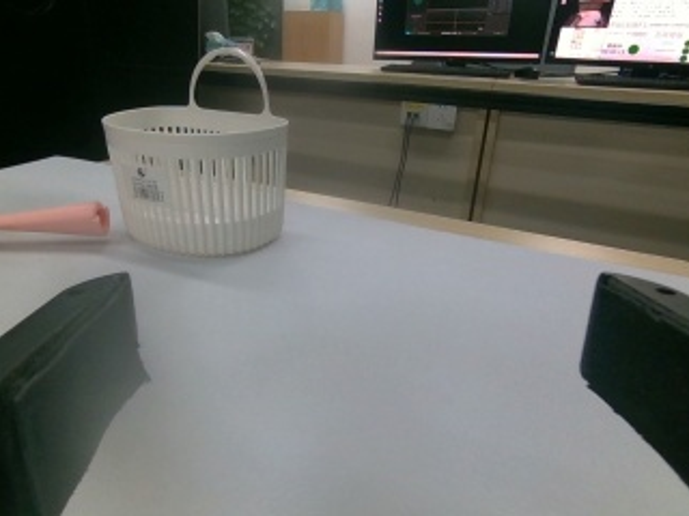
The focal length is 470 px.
Estimate depth: the spot at [334, 282]. A rough figure will do.

The camera is 35 cm from the spot at [334, 282].

Estimate depth: the spot at [455, 310]. A rough figure will do.

Roughly 32 cm.

Need depth of the spot at [575, 360] from the camera. A rough figure will do.

28 cm or so.

If you stretched a string from the spot at [364, 489] straight to the spot at [408, 48], how long would it be? A rough figure will do.

My estimate is 186 cm.

Please tell me whether the spot at [408, 48] or the spot at [364, 489] is farther from the camera.

It's the spot at [408, 48].

how far away is the spot at [61, 63] from the camera in this shot
A rough figure will do.

Somewhere near 121 cm.

the depth at the spot at [358, 95]? A rough figure will do.

Around 154 cm.

